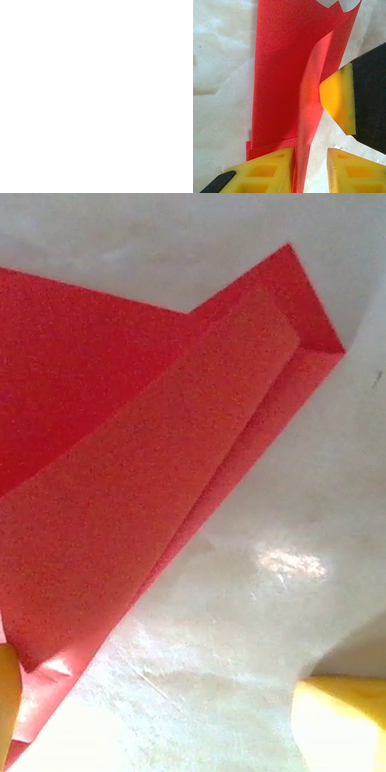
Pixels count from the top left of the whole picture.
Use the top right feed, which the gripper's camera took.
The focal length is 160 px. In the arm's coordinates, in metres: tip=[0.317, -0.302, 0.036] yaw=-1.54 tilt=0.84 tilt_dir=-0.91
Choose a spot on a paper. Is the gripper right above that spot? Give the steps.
Paper: pixel (281, 72)
Where the gripper would land: (292, 148)
Offset right in the picture ≈ -0.009 m
Offset up in the picture ≈ 0.050 m
Picture right, in the arm's axes = (cos(yaw), sin(yaw)) = (cos(-1.54), sin(-1.54)) = (0.031, -1.000)
Picture up, in the arm's axes = (-sin(yaw), cos(yaw)) = (1.000, 0.031)
Move = offset right × picture right + offset up × picture up = -0.009 × (0.031, -1.000) + 0.050 × (1.000, 0.031) = (0.050, 0.011) m
Target = tip + move = (0.317, -0.302) + (0.050, 0.011) = (0.367, -0.291) m
Distance to move = √(0.050² + 0.011²) = 0.051 m
Lined up (within 0.02 m)? 0.051 ≥ 0.02, so no
